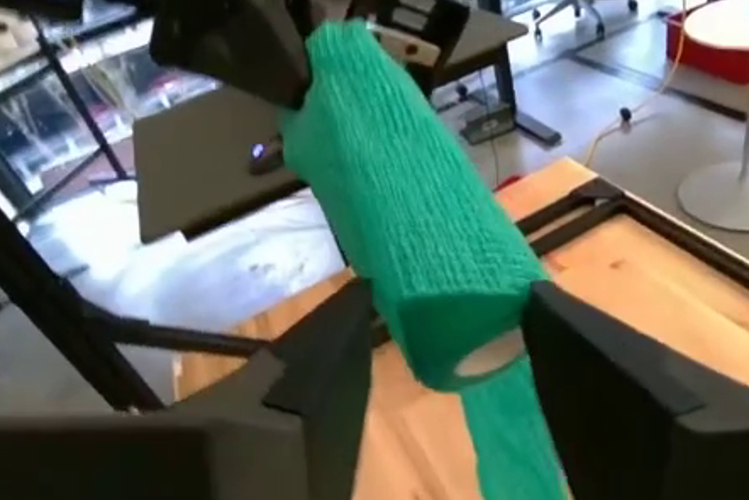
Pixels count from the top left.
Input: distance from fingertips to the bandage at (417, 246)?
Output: Distance is 13 mm.
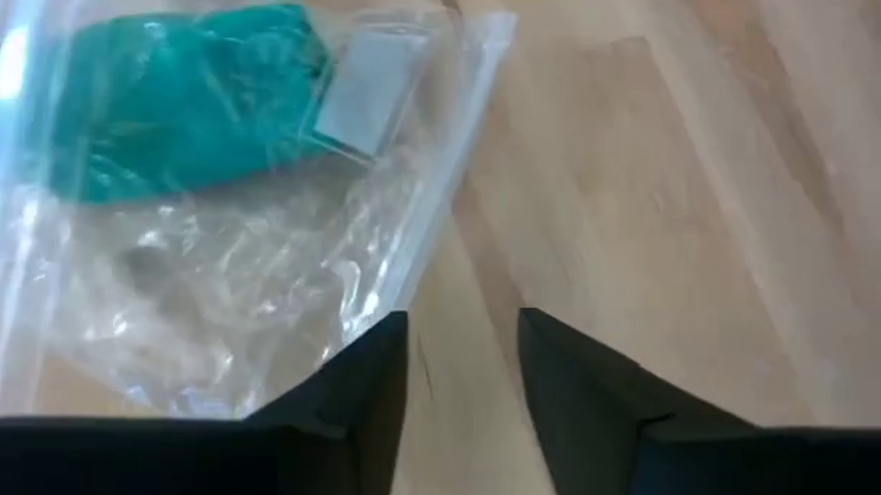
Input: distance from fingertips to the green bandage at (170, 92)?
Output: Distance is 147 mm.
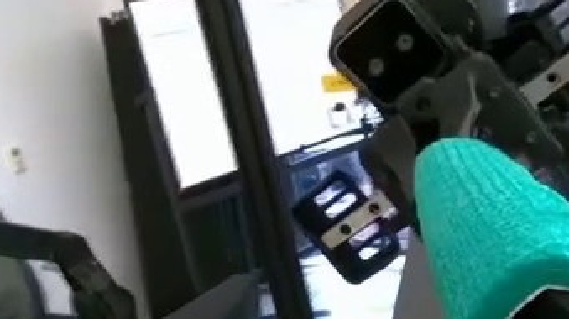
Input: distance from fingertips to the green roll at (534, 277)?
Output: Distance is 28 mm.
